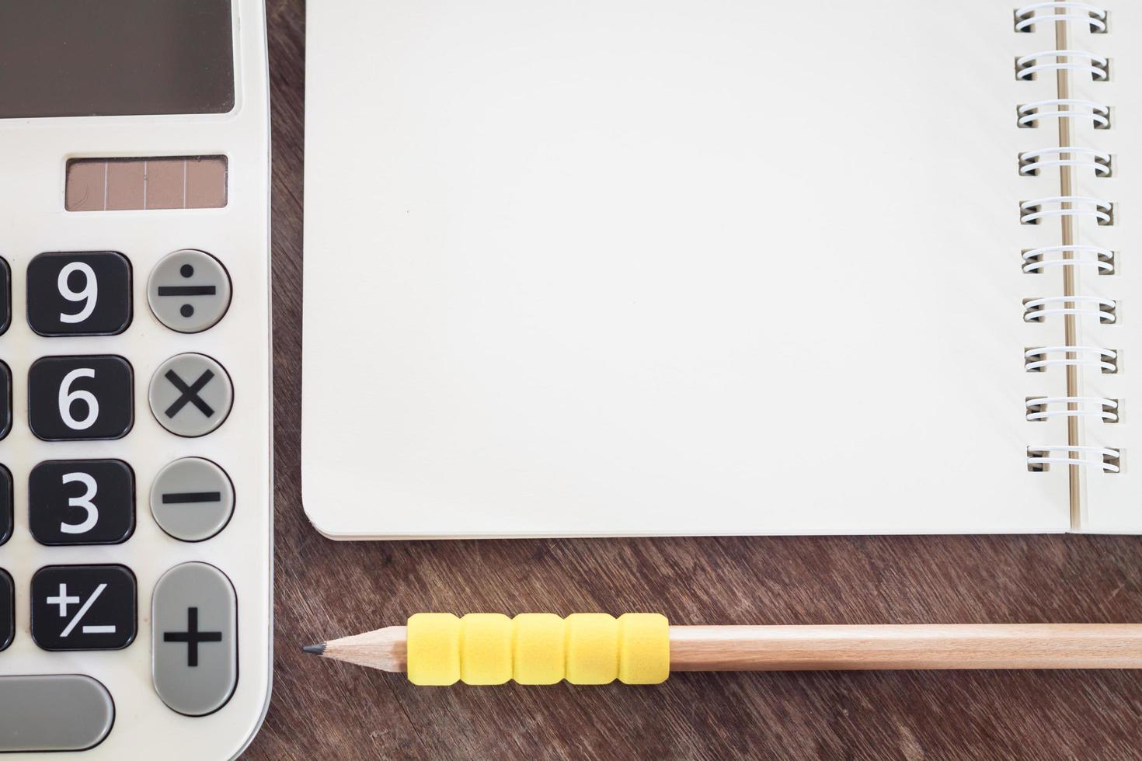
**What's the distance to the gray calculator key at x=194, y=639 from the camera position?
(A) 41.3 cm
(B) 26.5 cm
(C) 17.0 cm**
C

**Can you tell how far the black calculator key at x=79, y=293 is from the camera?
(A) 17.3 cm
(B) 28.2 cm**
A

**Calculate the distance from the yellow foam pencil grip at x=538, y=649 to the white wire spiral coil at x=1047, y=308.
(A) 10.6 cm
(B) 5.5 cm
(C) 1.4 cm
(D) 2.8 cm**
A

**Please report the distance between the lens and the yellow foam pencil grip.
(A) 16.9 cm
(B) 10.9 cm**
A

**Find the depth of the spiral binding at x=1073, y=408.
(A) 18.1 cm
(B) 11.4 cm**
A

